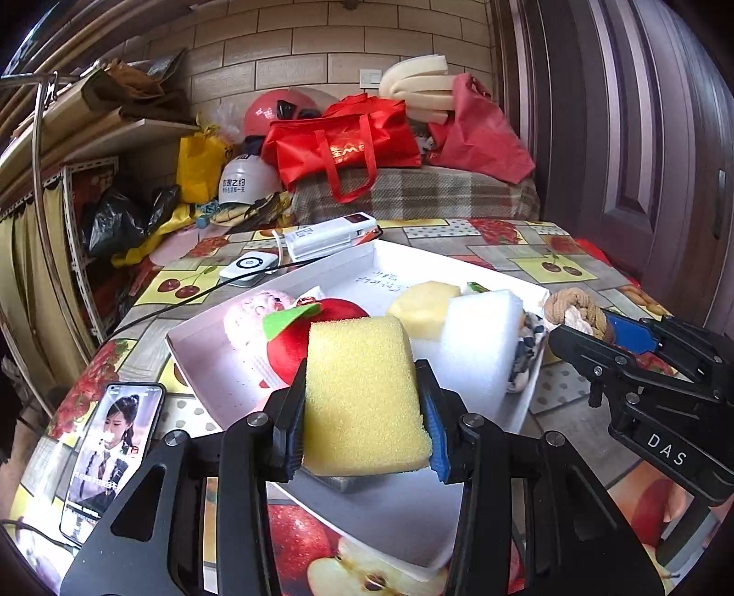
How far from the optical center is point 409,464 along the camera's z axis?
0.078m

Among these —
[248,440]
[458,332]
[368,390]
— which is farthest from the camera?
[458,332]

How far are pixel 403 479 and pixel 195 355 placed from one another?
0.640 feet

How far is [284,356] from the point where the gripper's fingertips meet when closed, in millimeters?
47

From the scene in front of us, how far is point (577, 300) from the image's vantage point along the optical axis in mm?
126

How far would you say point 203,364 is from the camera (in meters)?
0.217

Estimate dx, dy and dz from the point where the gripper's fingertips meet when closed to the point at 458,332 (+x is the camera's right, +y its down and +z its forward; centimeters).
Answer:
(6.2, -1.4, 4.6)

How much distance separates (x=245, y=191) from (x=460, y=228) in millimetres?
602

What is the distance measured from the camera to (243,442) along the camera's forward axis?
66mm

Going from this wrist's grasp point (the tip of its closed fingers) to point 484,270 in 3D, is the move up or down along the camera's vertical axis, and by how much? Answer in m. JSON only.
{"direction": "up", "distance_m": 0.070}

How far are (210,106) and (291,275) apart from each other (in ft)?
3.293

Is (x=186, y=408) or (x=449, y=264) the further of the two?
(x=449, y=264)

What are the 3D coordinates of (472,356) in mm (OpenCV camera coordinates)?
(67, 34, 161)

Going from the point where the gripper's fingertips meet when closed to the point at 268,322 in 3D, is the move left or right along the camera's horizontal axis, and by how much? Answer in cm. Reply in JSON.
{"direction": "left", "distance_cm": 5.3}

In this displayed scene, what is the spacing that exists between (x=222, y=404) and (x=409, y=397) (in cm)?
16.1

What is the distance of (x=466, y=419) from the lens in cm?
7.7

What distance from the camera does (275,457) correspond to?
0.067 metres

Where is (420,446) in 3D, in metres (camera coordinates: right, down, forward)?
(0.018, 0.046, 0.080)

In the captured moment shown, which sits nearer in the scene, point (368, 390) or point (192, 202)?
point (368, 390)

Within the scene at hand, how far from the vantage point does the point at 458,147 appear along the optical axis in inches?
26.59

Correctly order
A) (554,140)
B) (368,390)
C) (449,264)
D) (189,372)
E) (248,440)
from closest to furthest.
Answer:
1. (248,440)
2. (368,390)
3. (189,372)
4. (449,264)
5. (554,140)

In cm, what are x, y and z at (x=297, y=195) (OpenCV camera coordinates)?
(-17.3, -27.8, 69.9)

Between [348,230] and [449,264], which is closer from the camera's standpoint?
[449,264]

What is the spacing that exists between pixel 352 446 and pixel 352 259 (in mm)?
285

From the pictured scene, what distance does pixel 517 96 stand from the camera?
681 mm

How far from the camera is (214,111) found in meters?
0.666

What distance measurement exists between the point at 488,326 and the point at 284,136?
70.1 cm
